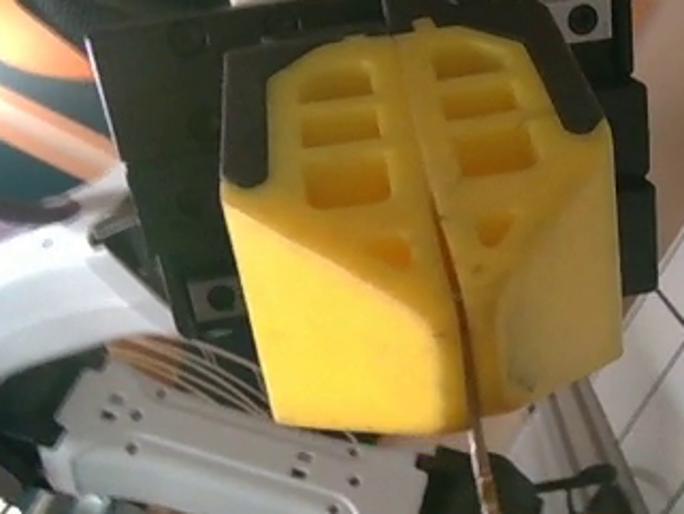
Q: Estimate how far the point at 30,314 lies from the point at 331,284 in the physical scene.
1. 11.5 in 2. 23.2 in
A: 1. 11.5 in
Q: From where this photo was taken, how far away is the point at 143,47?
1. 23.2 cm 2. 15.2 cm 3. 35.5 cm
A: 2. 15.2 cm
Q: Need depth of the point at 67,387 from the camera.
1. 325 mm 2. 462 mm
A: 2. 462 mm
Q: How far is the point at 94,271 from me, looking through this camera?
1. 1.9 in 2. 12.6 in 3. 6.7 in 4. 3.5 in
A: 2. 12.6 in
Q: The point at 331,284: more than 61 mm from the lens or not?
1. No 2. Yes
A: 2. Yes
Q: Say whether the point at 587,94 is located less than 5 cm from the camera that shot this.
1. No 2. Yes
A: 1. No
